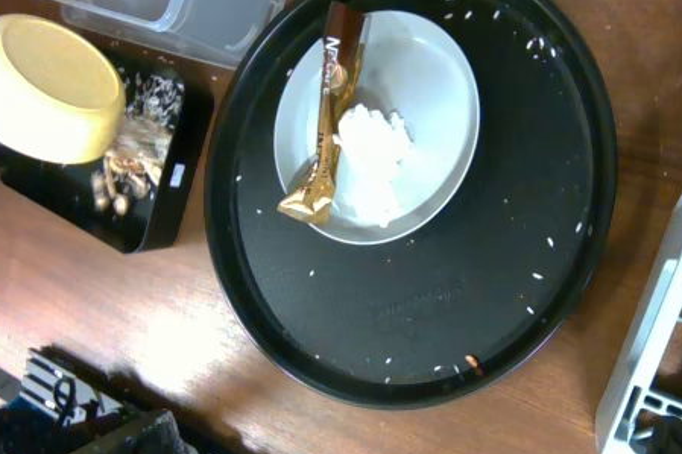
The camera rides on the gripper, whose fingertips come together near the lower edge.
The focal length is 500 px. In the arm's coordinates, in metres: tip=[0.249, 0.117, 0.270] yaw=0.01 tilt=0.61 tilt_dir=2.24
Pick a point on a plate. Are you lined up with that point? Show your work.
Plate: at (418, 84)
Going straight down, the gripper lands at: (569, 324)
Gap right in the picture ≈ -0.114 m
Gap up in the picture ≈ 0.191 m
Picture right, in the arm's axes = (cos(yaw), sin(yaw)) = (cos(0.01), sin(0.01)) = (1.000, 0.010)
Picture up, in the arm's axes = (-sin(yaw), cos(yaw)) = (-0.010, 1.000)
Move = gap right × picture right + gap up × picture up = -0.114 × (1.000, 0.010) + 0.191 × (-0.010, 1.000) = (-0.116, 0.190) m
Target = tip + move = (0.249, 0.117) + (-0.116, 0.190) = (0.133, 0.307) m
Length of the move = √((-0.116)² + 0.190²) = 0.223 m
Lined up (within 0.02 m)? 0.223 ≥ 0.02, so no
